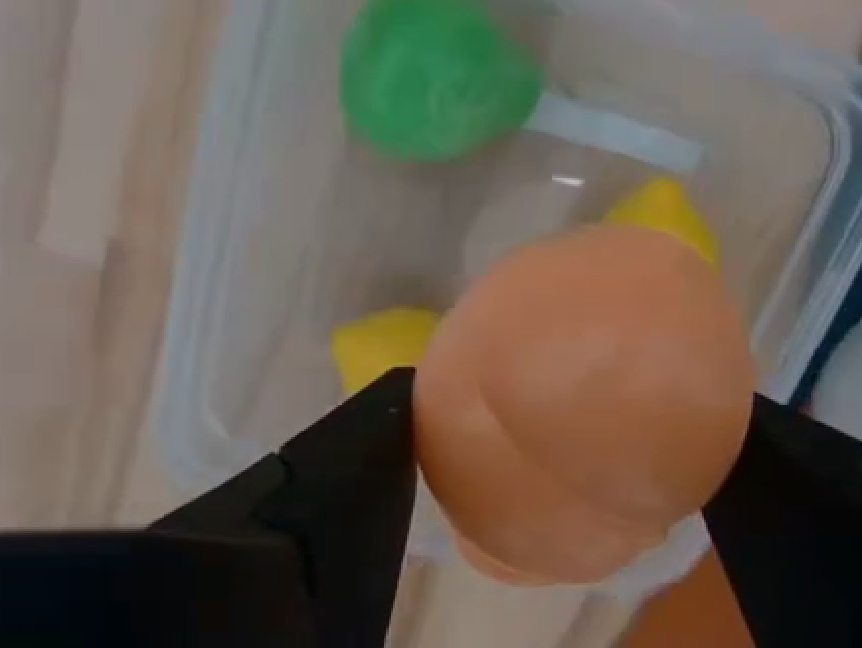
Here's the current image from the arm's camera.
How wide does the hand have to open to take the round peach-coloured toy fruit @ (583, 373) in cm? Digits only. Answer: 4.6
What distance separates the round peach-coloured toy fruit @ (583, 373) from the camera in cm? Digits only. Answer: 8.1
